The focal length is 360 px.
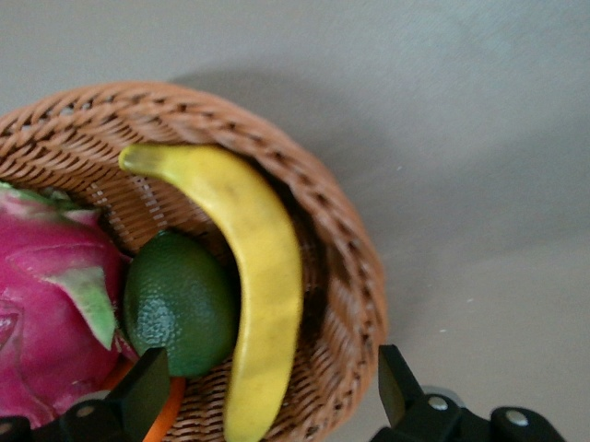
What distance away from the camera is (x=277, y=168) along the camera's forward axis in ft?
0.528

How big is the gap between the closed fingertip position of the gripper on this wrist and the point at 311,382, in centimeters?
6.9

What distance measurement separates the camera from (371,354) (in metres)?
0.185

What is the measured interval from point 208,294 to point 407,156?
0.142m

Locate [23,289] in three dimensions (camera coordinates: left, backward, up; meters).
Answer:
(0.127, -0.164, -0.031)

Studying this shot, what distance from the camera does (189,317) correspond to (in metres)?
0.189

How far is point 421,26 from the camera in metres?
0.195

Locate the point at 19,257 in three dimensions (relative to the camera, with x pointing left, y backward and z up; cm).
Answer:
(13.2, -16.8, -1.7)

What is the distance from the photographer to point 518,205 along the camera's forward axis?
0.218 m

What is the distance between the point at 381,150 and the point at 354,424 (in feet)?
0.726

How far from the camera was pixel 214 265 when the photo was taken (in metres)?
0.203

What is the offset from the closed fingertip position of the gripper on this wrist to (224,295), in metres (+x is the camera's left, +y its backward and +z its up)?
(0.030, -0.035, 0.019)

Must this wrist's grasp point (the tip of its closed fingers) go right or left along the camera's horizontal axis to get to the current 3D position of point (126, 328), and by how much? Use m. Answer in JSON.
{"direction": "left", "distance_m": 0.084}

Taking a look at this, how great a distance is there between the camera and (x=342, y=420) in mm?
204

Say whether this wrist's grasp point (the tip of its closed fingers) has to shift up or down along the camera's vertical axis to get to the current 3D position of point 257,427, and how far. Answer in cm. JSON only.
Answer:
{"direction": "down", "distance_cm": 6.2}

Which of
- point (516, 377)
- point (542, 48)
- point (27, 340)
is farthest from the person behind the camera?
point (516, 377)

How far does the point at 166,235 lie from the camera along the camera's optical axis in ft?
0.706

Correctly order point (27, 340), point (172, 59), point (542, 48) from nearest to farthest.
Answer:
point (27, 340) < point (542, 48) < point (172, 59)

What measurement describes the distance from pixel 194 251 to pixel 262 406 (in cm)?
9.8

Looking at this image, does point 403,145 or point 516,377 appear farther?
point 516,377

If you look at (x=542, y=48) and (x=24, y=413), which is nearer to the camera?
(x=24, y=413)

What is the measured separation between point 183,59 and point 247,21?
45 mm

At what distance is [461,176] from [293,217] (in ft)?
0.347

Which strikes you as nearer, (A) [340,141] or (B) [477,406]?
(A) [340,141]

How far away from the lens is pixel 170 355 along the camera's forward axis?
192 mm

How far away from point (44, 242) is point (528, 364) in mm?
314

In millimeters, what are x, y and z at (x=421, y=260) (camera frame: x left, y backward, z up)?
(-83, -238, -25)
